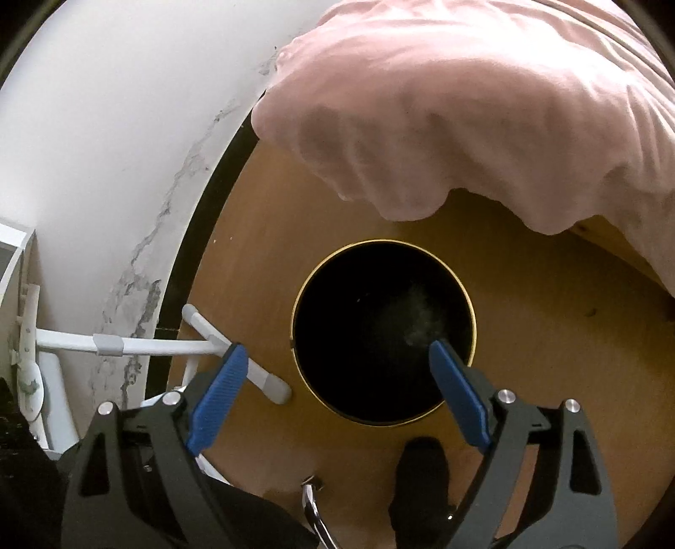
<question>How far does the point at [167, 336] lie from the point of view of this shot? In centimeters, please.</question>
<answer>81 cm</answer>
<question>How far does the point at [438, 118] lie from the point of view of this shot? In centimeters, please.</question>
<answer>16 cm</answer>
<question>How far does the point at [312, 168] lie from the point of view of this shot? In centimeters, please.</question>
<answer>32 cm</answer>
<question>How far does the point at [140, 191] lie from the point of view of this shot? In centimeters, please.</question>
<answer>58 cm</answer>
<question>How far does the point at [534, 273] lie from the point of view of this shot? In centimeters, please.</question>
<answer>42 cm</answer>
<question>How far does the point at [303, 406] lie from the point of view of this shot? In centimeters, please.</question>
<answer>59 cm</answer>
